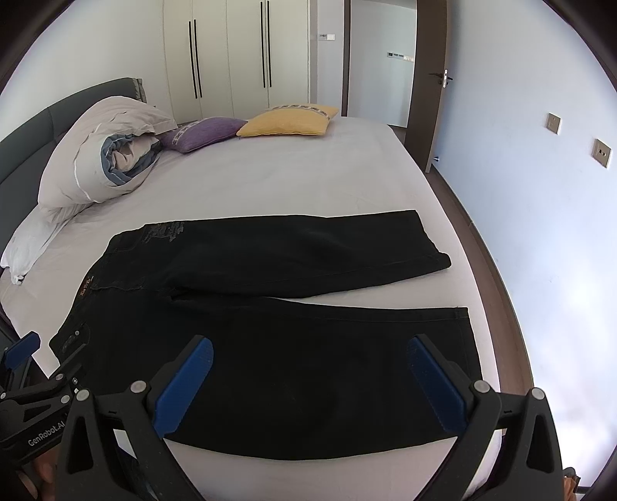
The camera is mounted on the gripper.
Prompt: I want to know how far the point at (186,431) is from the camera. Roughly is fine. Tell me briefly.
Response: Its depth is about 22cm.

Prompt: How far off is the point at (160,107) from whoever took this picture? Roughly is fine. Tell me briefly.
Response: Its depth is about 170cm.

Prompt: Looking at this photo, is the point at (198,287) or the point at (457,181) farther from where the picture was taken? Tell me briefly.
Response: That's the point at (457,181).

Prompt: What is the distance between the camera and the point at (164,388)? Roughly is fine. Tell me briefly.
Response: Maybe 7cm.

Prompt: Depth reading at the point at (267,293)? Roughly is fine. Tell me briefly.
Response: Roughly 37cm.

